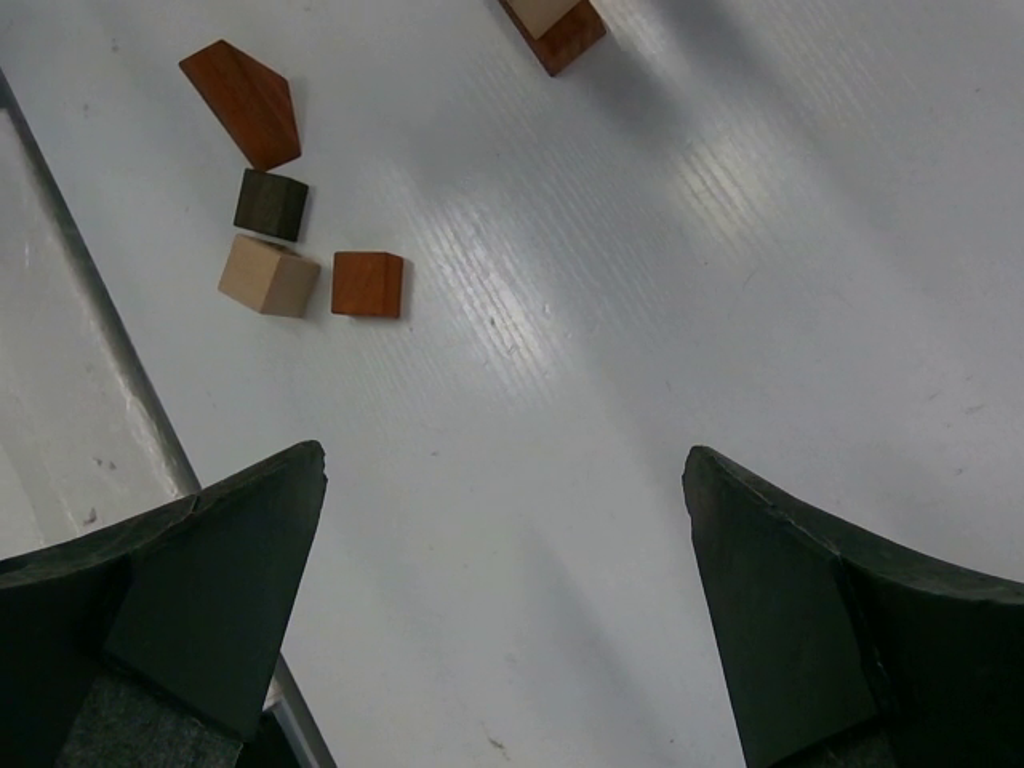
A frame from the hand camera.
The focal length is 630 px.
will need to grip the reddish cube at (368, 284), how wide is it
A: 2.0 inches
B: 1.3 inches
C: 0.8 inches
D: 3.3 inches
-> B
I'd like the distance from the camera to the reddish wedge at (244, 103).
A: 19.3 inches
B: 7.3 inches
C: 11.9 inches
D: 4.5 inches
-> C
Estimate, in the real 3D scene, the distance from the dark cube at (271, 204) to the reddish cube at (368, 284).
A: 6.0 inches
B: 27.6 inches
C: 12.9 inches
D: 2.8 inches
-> D
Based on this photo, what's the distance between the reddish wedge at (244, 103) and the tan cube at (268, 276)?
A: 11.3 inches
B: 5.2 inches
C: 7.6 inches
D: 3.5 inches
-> D
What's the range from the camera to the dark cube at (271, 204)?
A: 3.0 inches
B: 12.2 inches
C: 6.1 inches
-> B
